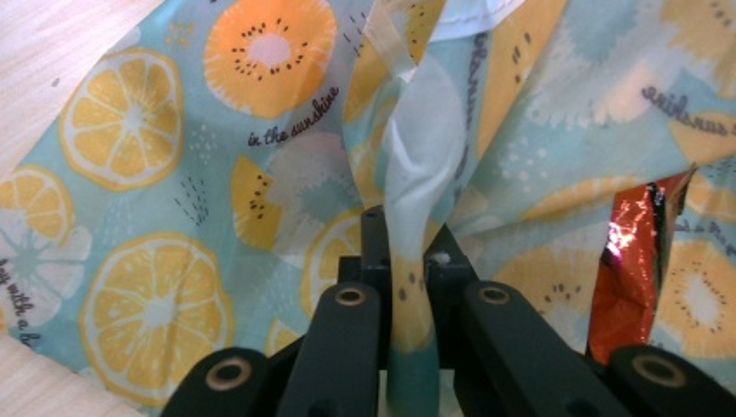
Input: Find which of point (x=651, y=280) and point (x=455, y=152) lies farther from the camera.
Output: point (x=651, y=280)
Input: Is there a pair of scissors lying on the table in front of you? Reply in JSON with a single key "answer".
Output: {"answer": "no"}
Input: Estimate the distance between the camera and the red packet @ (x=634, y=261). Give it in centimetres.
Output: 13.9
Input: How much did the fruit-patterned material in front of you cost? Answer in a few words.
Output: Can't tell from the photo.
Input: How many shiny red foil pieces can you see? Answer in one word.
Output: One
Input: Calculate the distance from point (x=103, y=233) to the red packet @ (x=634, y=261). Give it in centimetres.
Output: 20.6
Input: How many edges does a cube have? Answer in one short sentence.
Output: A cube has twelve edges.
